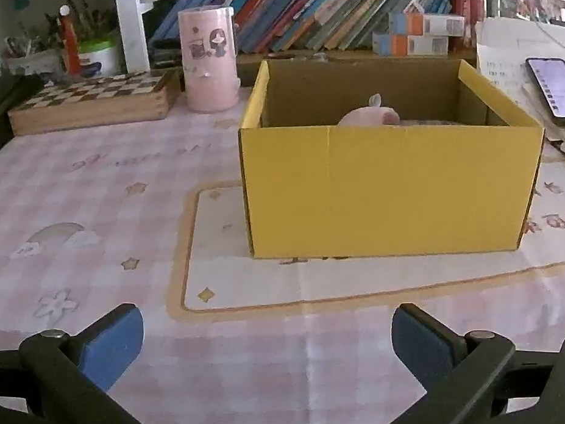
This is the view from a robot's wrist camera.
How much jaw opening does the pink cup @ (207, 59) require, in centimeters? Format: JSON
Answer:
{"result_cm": 8.5}
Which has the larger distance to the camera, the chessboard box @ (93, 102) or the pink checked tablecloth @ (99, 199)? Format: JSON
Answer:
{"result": "chessboard box"}
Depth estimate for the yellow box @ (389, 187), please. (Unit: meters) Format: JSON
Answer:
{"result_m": 0.345}
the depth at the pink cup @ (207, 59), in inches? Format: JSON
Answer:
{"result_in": 26.7}
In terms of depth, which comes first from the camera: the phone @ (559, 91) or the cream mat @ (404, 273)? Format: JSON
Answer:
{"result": "cream mat"}
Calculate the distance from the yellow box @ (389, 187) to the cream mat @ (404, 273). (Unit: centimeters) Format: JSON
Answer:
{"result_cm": 7.5}
